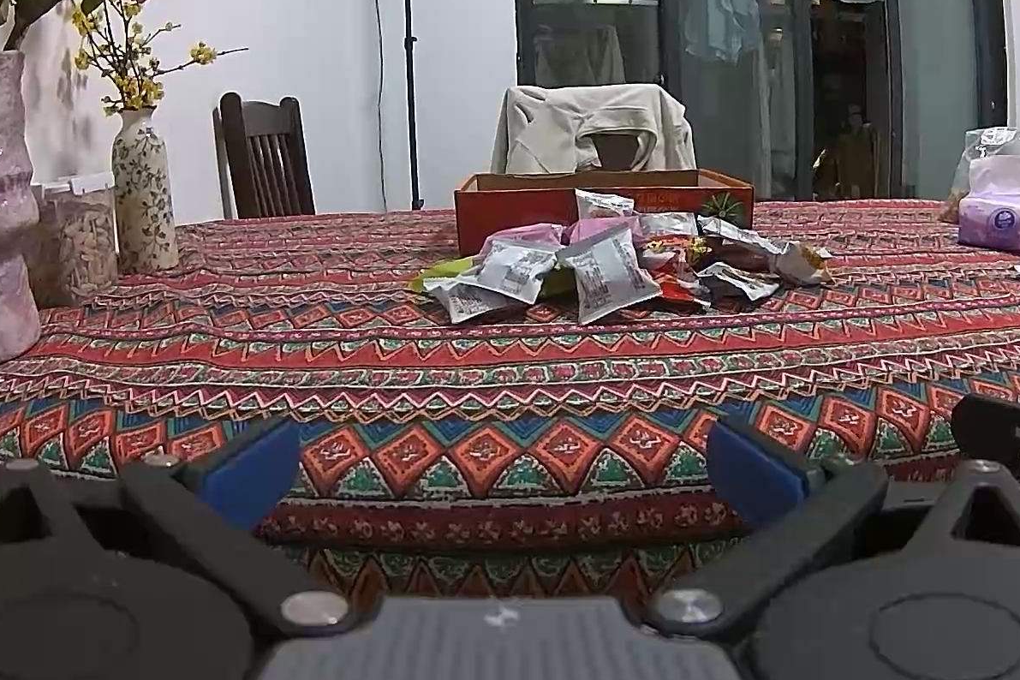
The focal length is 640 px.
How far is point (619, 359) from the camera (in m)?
0.377
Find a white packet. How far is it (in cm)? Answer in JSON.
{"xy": [611, 279], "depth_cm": 45.1}
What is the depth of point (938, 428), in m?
0.262
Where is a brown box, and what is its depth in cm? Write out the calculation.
Pixel: (492, 202)
Edges: (456, 216), (751, 186)
Apparent span = sqrt((751 - 456)**2 + (216 - 186)**2) = 297 px
Real span ~ 32.3 cm
Distance from the camera = focal length * real span / apparent span = 640 * 32.3 / 297 = 69.6 cm
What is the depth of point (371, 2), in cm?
200.9
